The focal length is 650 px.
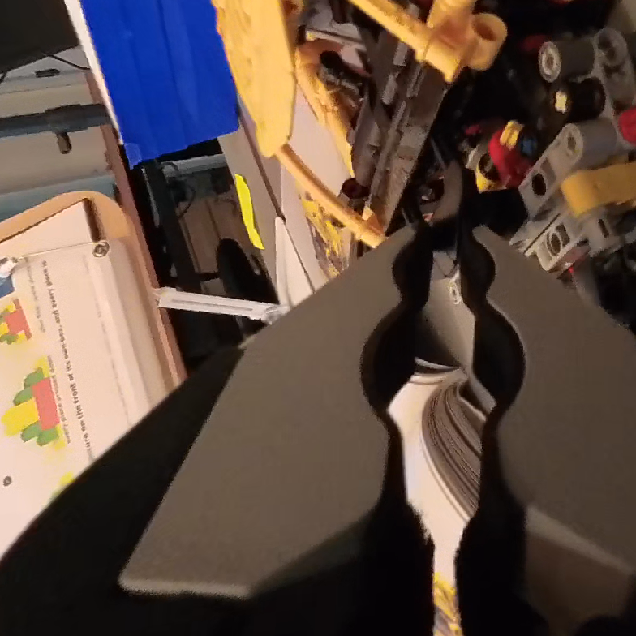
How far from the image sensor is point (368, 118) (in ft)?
0.526

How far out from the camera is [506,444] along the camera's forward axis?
0.077 meters

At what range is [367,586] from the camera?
0.074 metres

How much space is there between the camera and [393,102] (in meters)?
0.151

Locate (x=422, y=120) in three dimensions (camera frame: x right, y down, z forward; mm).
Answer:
(25, -44, 141)

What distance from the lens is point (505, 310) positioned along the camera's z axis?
0.098 m

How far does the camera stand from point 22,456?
0.504 meters

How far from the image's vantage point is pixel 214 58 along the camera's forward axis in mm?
580

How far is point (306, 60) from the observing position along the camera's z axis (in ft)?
0.669

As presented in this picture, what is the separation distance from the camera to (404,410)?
283 millimetres
